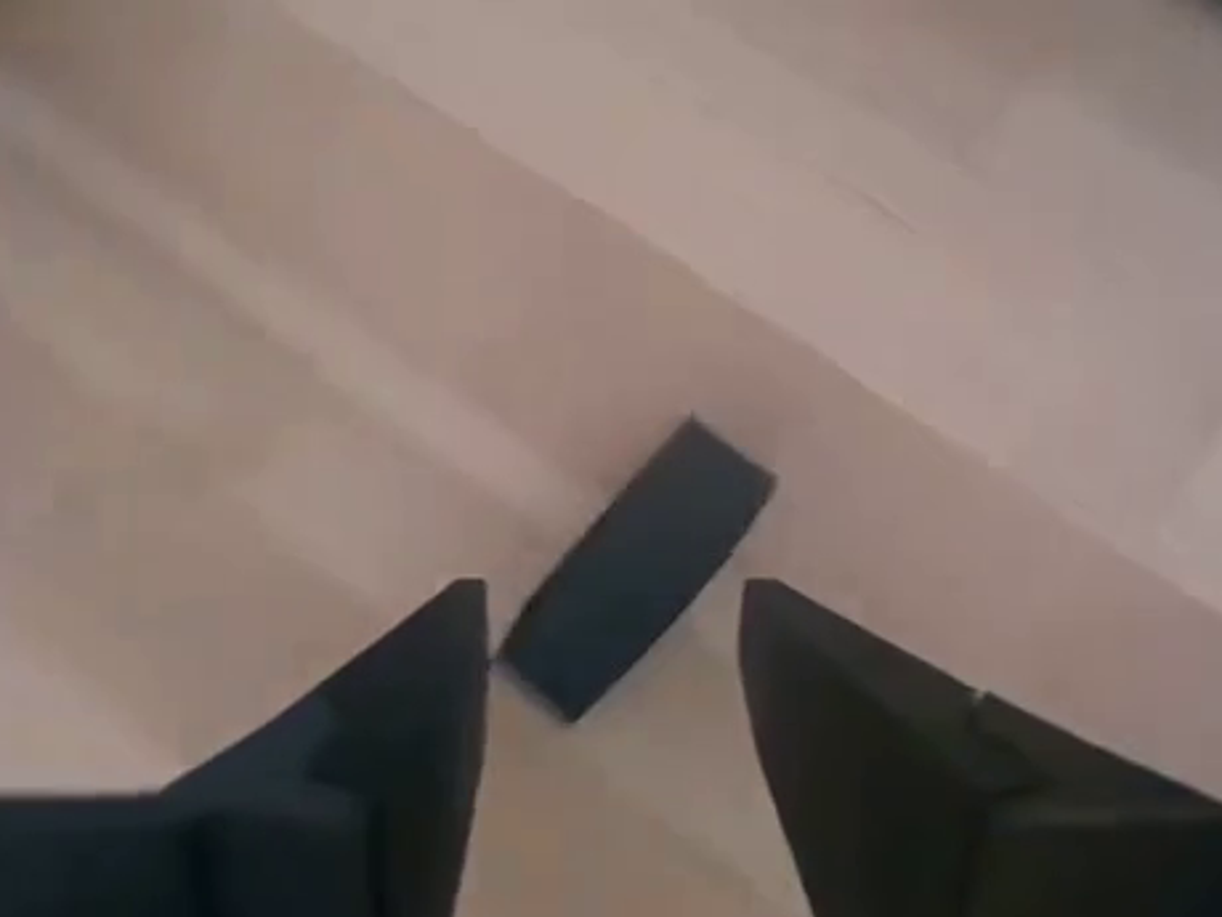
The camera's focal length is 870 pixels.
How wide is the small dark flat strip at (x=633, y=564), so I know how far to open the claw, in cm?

2.2

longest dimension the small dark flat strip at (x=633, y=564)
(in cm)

5.9

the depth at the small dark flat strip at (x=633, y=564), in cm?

15.9

